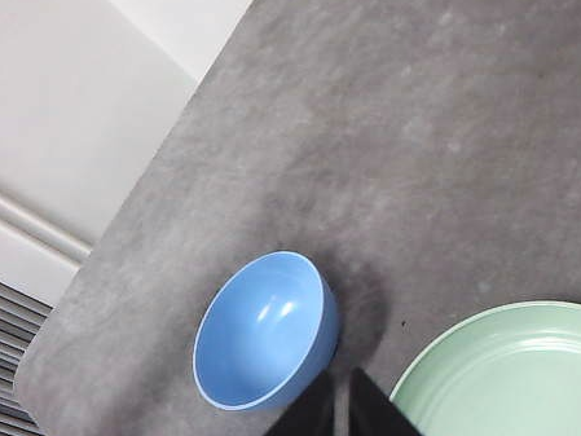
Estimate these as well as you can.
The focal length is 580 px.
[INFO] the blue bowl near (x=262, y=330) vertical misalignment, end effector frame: Down by 7.2 inches.
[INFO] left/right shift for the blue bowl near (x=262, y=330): Left by 2.7 inches.
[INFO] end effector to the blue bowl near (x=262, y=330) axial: 13.9 inches.
